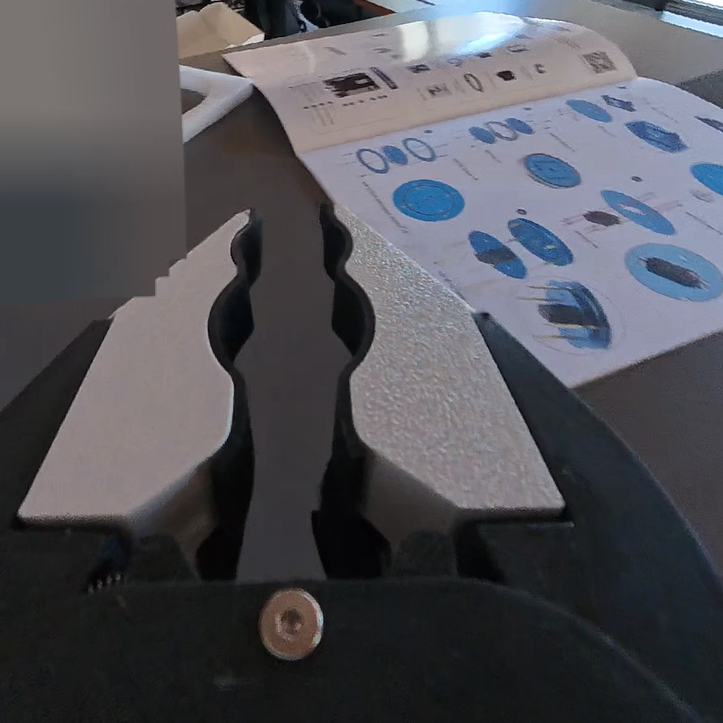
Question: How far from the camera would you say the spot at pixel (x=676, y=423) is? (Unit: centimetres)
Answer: around 21.0 cm

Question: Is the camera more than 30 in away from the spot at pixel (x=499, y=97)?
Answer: no

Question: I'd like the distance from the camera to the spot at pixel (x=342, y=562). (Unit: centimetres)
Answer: around 17.1 cm

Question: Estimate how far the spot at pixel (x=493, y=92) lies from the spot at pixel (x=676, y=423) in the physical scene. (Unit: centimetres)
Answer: around 26.9 cm

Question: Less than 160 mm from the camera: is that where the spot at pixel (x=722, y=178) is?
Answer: no

